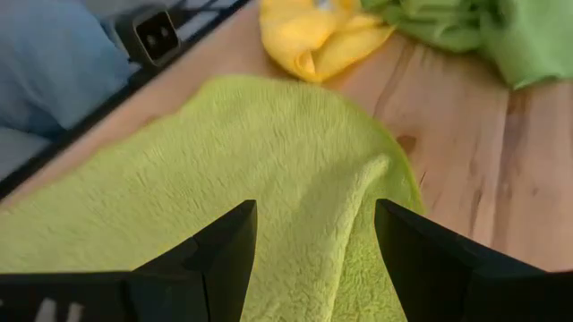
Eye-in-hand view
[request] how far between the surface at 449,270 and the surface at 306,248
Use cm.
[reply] Around 12 cm.
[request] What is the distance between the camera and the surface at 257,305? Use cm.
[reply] Around 16 cm.
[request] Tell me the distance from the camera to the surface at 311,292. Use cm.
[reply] Around 16 cm.
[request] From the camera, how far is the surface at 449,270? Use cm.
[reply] Around 6 cm.
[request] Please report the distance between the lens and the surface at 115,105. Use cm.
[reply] Around 28 cm.
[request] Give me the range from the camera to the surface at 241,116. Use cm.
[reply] Around 26 cm.
